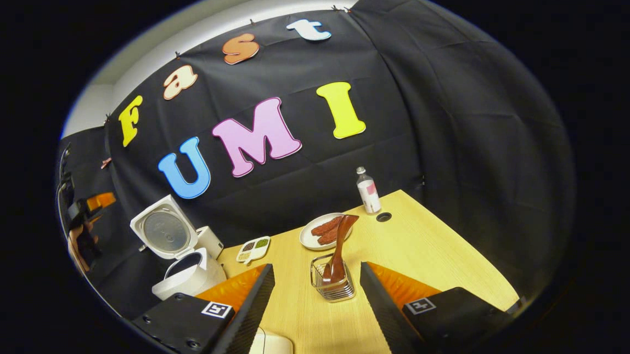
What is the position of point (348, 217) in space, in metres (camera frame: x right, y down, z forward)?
(0.067, 0.092, 0.338)

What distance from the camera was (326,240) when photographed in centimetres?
54.1

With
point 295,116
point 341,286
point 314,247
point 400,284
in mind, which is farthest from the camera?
point 295,116

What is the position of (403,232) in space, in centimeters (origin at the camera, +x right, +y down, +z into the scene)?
(25.6, 17.6, 43.7)

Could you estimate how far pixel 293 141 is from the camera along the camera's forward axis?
2.470 ft

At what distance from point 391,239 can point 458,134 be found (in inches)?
23.68

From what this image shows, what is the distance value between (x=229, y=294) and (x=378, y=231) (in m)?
0.493

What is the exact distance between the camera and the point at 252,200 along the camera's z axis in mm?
788

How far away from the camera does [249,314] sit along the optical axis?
0.063 metres

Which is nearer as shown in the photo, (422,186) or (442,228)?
(442,228)

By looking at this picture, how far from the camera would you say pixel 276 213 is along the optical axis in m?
0.812

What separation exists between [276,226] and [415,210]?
634mm

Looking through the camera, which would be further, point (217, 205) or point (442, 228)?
point (217, 205)

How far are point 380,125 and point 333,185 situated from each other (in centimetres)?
39.8

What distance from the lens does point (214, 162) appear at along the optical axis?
73.0cm

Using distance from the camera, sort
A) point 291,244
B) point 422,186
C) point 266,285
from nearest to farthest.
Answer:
point 266,285, point 291,244, point 422,186

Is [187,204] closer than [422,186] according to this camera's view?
Yes

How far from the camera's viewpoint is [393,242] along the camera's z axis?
41.5 centimetres

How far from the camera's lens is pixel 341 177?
804mm

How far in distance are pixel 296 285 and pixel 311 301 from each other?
3.36 inches

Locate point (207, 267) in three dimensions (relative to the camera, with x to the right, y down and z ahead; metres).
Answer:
(-0.316, 0.292, 0.375)

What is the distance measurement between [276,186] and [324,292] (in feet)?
1.918

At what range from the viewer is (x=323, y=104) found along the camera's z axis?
0.727 meters
